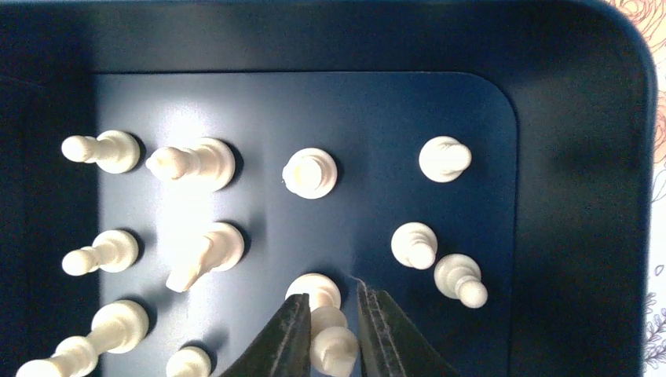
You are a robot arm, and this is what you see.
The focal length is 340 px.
Roughly how far is the surface at (180,244) from the surface at (178,121) in the actual scene?
Answer: approximately 4.6 centimetres
Which sits further from the lens, the surface at (178,121) or the surface at (322,22)?
Answer: the surface at (178,121)
Is the surface at (504,64) in front of the surface at (12,193), as seen from the camera?
Answer: yes
